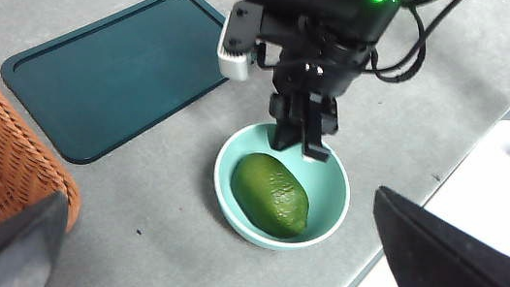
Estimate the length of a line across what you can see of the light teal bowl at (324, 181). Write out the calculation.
Physical size ≈ 12.0 cm
Edge pixels: (216, 162), (342, 219)
Size in pixels = √((342 − 216)² + (219 − 162)²) = 138 px
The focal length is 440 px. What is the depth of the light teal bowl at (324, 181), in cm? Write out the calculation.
Depth = focal length × physical size ÷ size in pixels = 440 × 12.0 ÷ 138 = 38.3 cm
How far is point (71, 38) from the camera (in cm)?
52.7
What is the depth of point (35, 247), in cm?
10.5
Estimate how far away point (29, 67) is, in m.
0.492
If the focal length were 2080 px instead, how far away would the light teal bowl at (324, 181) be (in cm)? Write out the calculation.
Depth = focal length × physical size ÷ size in pixels = 2080 × 12.0 ÷ 138 = 180.9 cm
